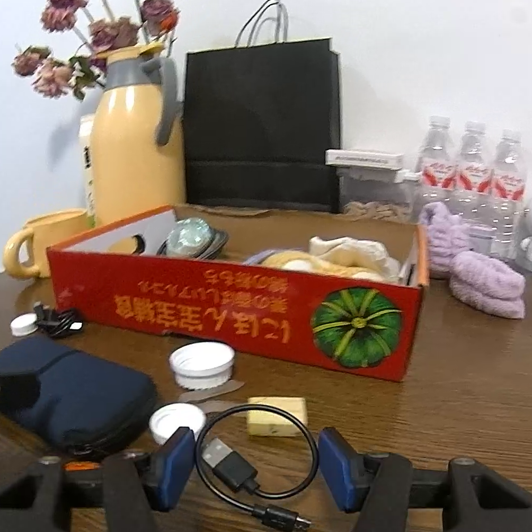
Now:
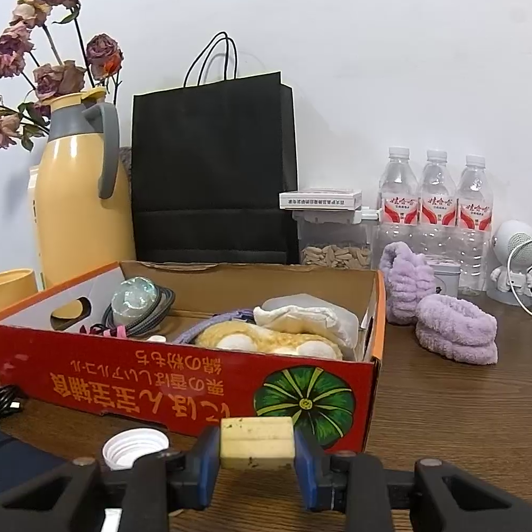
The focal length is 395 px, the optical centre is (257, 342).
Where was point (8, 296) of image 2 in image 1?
[61, 233]
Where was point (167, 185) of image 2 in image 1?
[217, 138]
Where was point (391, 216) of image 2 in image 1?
[429, 180]
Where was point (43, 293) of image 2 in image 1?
[102, 227]
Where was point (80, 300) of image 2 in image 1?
[135, 237]
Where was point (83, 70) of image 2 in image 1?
[137, 27]
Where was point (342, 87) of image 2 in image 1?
[387, 56]
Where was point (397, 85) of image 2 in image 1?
[440, 58]
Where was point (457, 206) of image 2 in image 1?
[492, 176]
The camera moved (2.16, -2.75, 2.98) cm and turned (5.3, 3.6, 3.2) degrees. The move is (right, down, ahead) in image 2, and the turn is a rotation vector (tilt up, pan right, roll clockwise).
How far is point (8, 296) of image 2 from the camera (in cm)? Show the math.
Same point in image 1: (61, 233)
Lens distortion: too large to triangulate
Depth by eye ≈ 42.0 cm
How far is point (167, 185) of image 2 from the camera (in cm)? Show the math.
Same point in image 1: (217, 138)
Lens distortion: too large to triangulate
Depth by eye ≈ 56.7 cm
